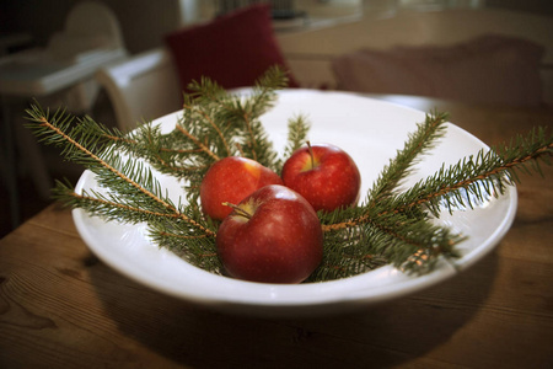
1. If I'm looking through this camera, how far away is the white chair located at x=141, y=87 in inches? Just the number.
62.3
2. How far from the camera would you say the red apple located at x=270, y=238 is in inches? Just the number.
17.4
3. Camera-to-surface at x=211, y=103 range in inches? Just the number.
24.1
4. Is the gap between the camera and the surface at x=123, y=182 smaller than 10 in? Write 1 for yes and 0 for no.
0
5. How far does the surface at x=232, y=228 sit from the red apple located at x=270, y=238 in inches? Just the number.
1.4
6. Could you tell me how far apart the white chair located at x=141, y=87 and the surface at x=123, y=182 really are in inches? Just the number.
45.5
